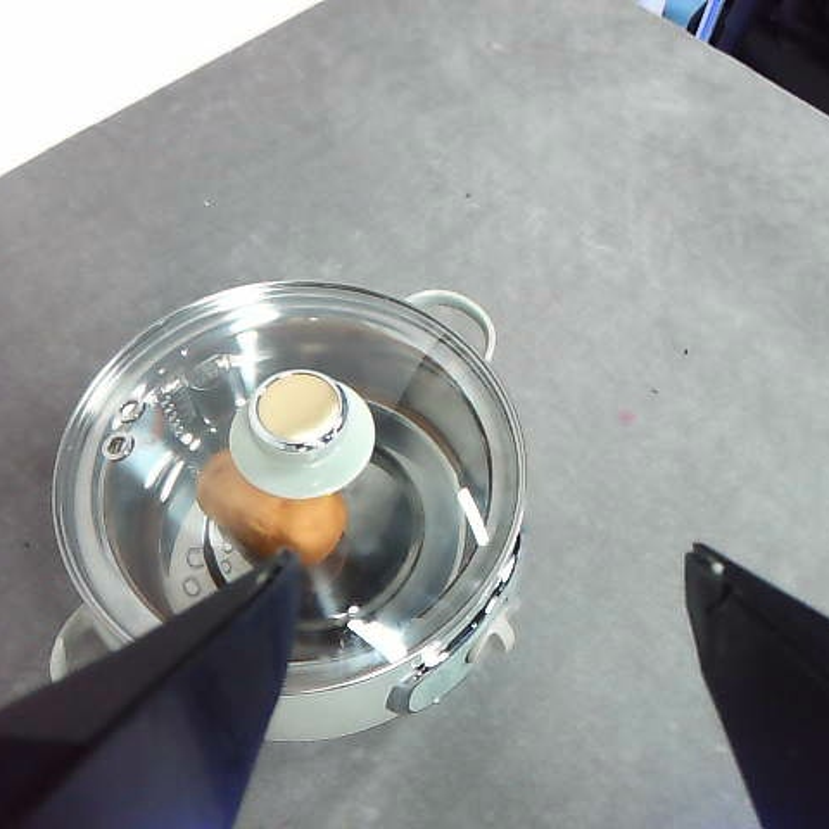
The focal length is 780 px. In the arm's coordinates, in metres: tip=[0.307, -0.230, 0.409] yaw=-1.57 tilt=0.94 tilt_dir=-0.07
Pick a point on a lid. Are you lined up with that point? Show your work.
Lid: pixel (320, 422)
Where the gripper would land if lowered vertically: below the image
Error right in the image ≈ -0.063 m
Error up in the image ≈ 0.151 m
Image right, in the arm's axes = (cos(yaw), sin(yaw)) = (cos(-1.57), sin(-1.57)) = (0.001, -1.000)
Image up, in the arm's axes = (-sin(yaw), cos(yaw)) = (1.000, 0.001)
Move = error right * image right + error up * image up = -0.063 * (0.001, -1.000) + 0.151 * (1.000, 0.001) = (0.151, 0.063) m
Goal = tip + move = (0.307, -0.230) + (0.151, 0.063) = (0.458, -0.167) m
Distance to move = sqrt(0.151^2 + 0.063^2) = 0.164 m
Lined up (within 0.02 m)? 0.164 >= 0.02, so no
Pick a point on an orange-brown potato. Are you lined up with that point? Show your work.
Orange-brown potato: pixel (266, 522)
Where the gripper would land if lowered vertically: below the image
Error right in the image ≈ -0.098 m
Error up in the image ≈ 0.139 m
Image right, in the arm's axes = (cos(yaw), sin(yaw)) = (cos(-1.57), sin(-1.57)) = (0.001, -1.000)
Image up, in the arm's axes = (-sin(yaw), cos(yaw)) = (1.000, 0.001)
Move = error right * image right + error up * image up = -0.098 * (0.001, -1.000) + 0.139 * (1.000, 0.001) = (0.139, 0.098) m
Goal = tip + move = (0.307, -0.230) + (0.139, 0.098) = (0.446, -0.132) m
Distance to move = sqrt(0.139^2 + 0.098^2) = 0.170 m
Lined up (within 0.02 m)? 0.170 >= 0.02, so no
